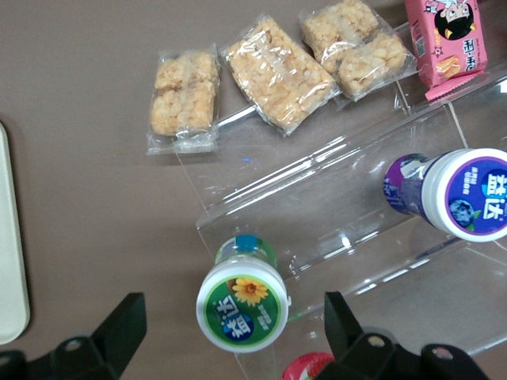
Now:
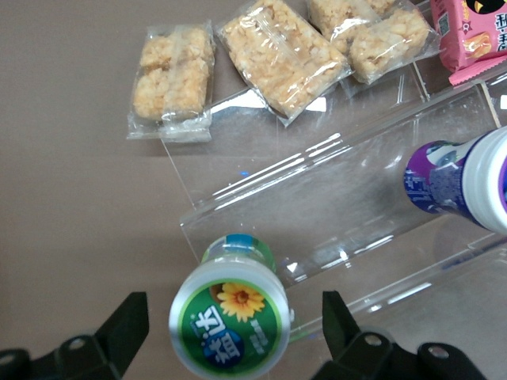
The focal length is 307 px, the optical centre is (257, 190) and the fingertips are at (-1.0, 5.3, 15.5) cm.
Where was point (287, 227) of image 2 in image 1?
[286, 228]
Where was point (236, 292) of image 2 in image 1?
[246, 284]
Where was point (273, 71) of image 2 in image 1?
[272, 90]
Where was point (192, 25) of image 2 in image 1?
[199, 50]
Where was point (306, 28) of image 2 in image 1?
[299, 53]
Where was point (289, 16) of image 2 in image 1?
[285, 41]
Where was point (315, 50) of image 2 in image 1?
[308, 72]
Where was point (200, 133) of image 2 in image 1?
[209, 147]
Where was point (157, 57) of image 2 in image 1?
[169, 80]
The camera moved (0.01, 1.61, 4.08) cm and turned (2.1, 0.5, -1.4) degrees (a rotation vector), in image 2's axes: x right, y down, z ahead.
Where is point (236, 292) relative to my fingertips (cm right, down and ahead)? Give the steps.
Match in image 1: (246, 284)
Lens distortion: small
Without the rotation = (246, 284) rotated by (-2.1, -0.5, 1.4) degrees = (241, 296)
Shift in x = 241 − 236 = 5 px, too small to triangulate
Depth ≈ 13.2 cm
Right of the camera = (x − centre x) × depth / focal length = (236 − 257) × 13.2 / 307 = -0.9 cm
Down from the camera = (y − centre y) × depth / focal length = (292 − 190) × 13.2 / 307 = 4.4 cm
Offset = (right, down, depth) − fingertips = (-0.9, 4.4, 13.2) − (-1.0, 5.3, 15.5) = (0.1, -0.9, -2.3) cm
Is that point where the fingertips would close? maybe
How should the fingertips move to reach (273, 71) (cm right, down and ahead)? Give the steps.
Match in image 1: (272, 90)
Lens distortion: small
Without the rotation = (272, 90) rotated by (-2.1, -0.5, 1.4) degrees = (271, 103)
Shift in y = 103 − 71 = 32 px
Pixels from centre = 103 − 190 = -87 px
Depth = (focal length × move down − pixels from centre × move ahead) / shift = (307 × 1.61 − (-87) × 4.08) / 32 = (494.27 − (-354.96)) / 32 = 849.23 / 32 = 26.5 cm
Right of the camera ≈ 1.5 cm
Down from the camera ≈ -10.4 cm
Offset = (right, down, depth) − fingertips = (1.5, -10.4, 26.5) − (-1.0, 5.3, 15.5) = (2.5, -15.7, 11.0) cm
Is that point where the fingertips would close? no
